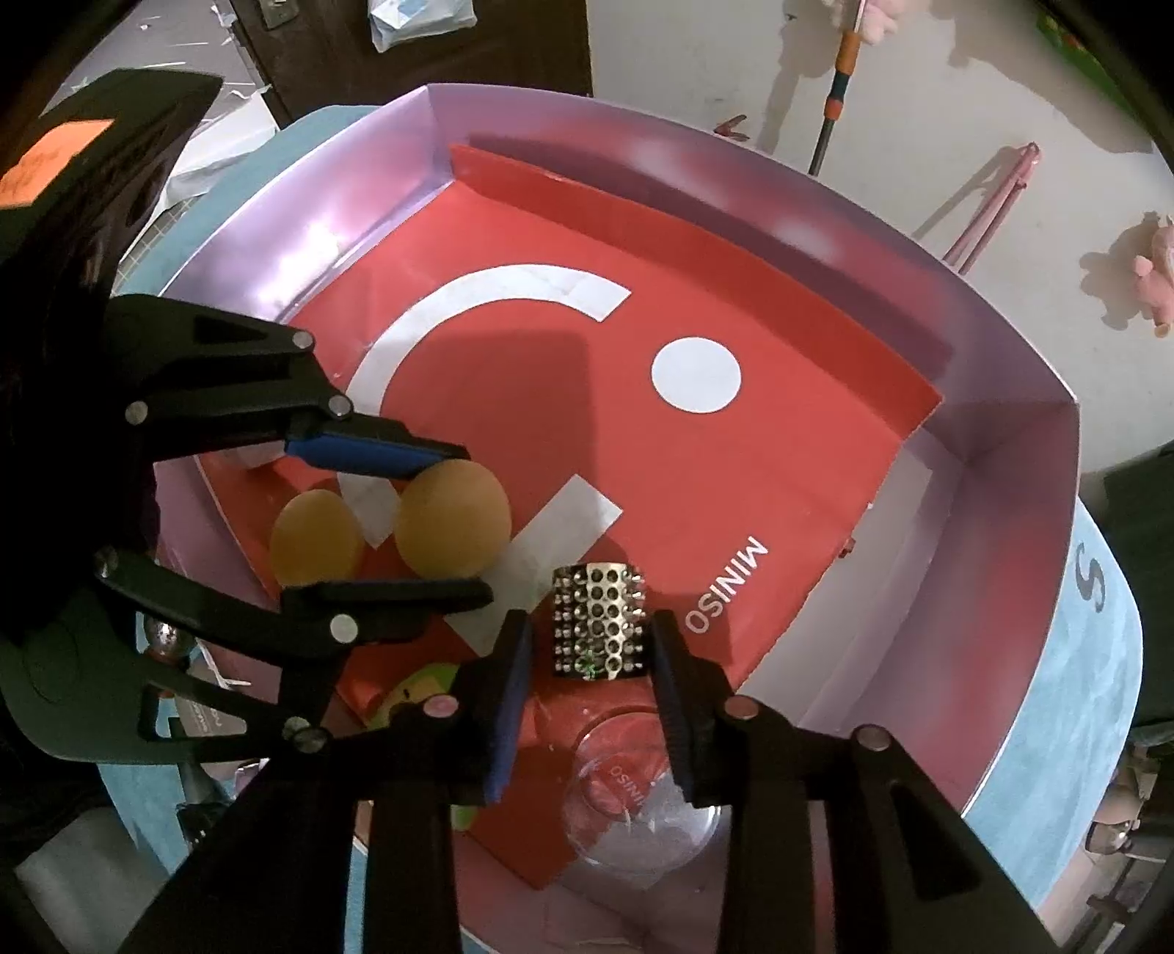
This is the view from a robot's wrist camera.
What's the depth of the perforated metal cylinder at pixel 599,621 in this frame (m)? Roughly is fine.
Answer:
0.11
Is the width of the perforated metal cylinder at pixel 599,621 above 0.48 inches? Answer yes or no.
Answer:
yes
